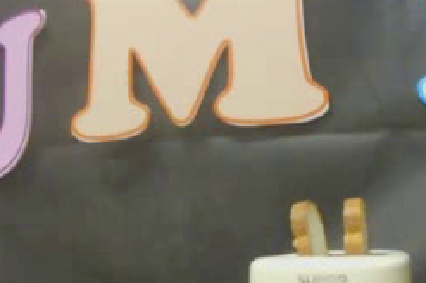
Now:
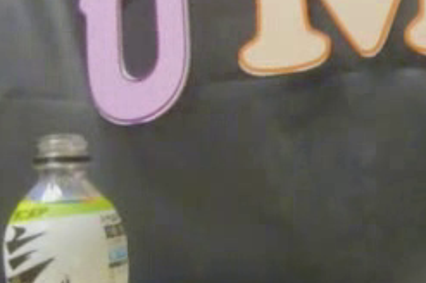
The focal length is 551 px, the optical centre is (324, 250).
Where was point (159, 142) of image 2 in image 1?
[1, 199]
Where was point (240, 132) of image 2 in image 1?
[71, 192]
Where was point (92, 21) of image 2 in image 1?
out of view
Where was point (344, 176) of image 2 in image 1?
[157, 232]
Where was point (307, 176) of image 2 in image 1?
[126, 232]
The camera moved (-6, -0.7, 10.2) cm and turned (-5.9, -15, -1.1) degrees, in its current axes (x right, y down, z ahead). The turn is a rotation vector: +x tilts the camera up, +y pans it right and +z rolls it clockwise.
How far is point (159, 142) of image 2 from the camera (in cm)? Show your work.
In image 1: (1, 199)
Lens distortion: too large to triangulate
Estimated depth ~ 81.3 cm
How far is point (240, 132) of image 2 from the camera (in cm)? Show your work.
In image 1: (71, 192)
Lens distortion: too large to triangulate
Estimated depth ~ 75.9 cm
